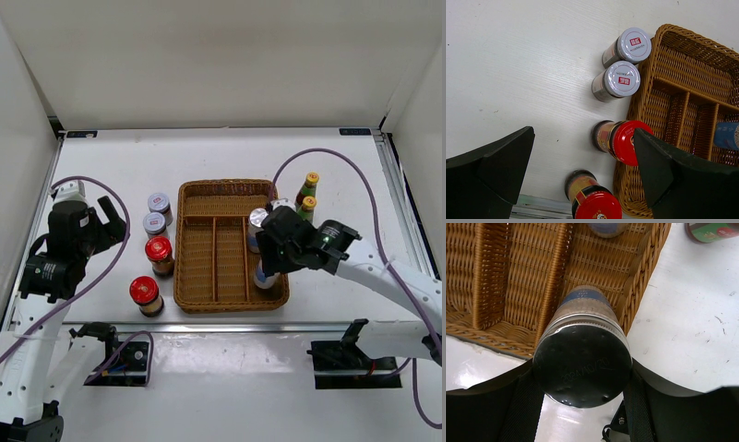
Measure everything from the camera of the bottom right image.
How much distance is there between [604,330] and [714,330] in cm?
24.9

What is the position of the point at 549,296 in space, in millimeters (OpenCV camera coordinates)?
(-51, -46, 212)

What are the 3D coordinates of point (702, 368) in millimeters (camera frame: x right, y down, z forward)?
(184, 56, 295)

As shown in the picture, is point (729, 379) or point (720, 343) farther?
point (729, 379)

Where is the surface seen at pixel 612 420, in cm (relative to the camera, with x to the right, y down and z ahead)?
(3.8, 16.7, 34.9)

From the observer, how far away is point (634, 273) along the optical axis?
8.06 inches

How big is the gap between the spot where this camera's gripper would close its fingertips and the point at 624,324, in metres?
0.086

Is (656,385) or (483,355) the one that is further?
(483,355)

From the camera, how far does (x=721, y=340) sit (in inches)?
10.81

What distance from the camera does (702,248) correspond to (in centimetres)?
23.2

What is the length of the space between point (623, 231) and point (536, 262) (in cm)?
12.4

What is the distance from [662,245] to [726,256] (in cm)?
11.4

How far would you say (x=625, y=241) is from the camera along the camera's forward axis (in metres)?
0.232

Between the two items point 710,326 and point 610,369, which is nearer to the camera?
point 610,369

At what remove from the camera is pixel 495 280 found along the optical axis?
241mm

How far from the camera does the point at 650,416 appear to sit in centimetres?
7.1

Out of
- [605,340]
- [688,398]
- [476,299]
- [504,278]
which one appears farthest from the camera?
[504,278]

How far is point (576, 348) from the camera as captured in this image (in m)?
0.100

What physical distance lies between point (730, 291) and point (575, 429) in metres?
0.358

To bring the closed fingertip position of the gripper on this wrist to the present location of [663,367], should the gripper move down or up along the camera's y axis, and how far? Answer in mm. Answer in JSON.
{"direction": "down", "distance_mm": 38}

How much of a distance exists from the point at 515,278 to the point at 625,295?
0.162m

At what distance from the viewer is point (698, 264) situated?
239 mm

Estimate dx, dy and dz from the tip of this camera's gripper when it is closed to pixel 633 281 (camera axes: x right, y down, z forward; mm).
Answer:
(52, -77, 49)

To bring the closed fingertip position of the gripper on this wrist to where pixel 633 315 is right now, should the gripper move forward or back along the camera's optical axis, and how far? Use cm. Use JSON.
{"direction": "forward", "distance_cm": 6.3}

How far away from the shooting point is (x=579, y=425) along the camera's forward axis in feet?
1.176

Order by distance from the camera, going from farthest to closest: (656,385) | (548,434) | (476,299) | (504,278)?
(548,434) → (504,278) → (476,299) → (656,385)

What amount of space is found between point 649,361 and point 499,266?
26.5 cm
